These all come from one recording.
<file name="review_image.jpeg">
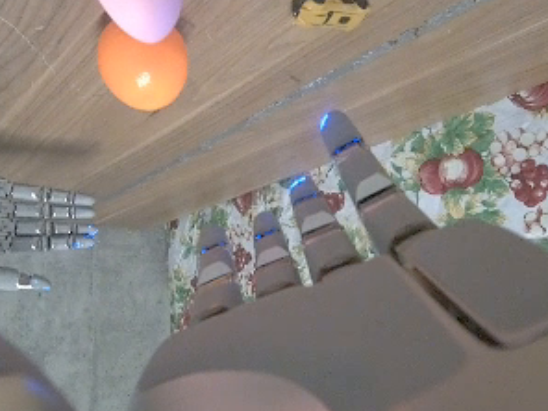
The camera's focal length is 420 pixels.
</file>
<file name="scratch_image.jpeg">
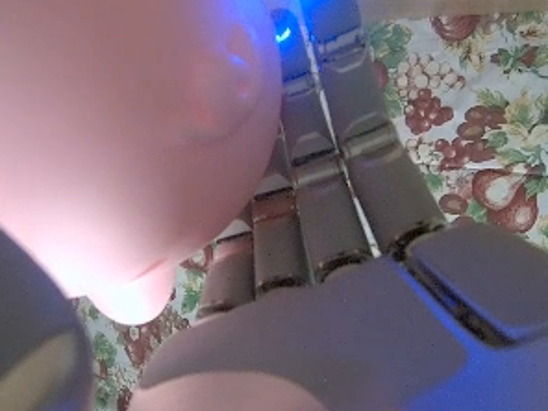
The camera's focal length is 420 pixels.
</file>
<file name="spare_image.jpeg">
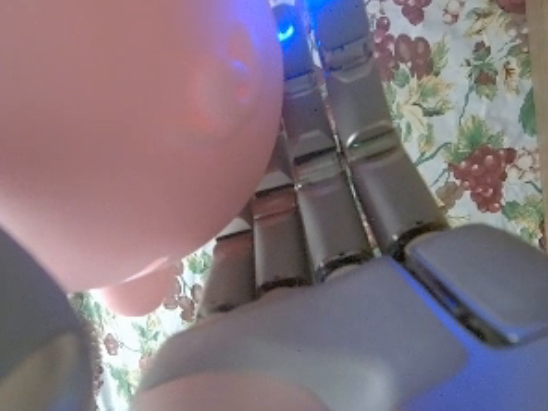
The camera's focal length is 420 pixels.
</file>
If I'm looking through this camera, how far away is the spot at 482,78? It's about 53.8 centimetres away.
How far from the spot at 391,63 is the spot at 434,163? Looks like 14.1 centimetres.
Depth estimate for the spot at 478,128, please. About 55.9 centimetres.
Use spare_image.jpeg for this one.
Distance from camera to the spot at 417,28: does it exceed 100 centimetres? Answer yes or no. No.
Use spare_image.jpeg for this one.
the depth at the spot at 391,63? About 55.1 centimetres.
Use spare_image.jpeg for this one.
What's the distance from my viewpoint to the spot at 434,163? 58.4 centimetres.
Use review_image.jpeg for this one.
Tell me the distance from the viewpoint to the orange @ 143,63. The camera is 32.1 centimetres from the orange @ 143,63.
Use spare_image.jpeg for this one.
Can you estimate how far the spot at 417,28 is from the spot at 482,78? Just about 10.3 centimetres.
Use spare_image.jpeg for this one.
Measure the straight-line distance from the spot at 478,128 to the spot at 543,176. I'd say 9.8 centimetres.
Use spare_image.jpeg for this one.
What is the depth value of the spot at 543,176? Around 54.7 centimetres.
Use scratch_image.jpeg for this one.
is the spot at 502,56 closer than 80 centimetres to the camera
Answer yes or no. Yes.
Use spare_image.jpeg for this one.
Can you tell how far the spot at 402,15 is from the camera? Estimated at 53.0 centimetres.
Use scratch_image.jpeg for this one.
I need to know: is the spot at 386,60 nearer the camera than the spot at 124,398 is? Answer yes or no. Yes.
